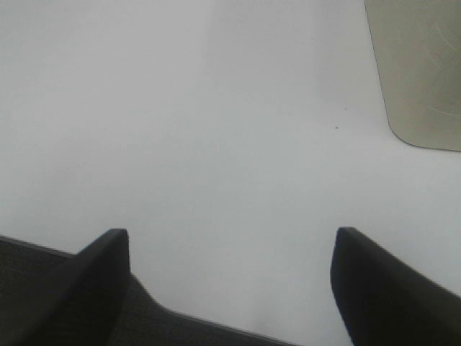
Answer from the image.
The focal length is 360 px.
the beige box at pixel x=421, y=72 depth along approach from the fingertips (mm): 260
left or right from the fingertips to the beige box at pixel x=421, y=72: right
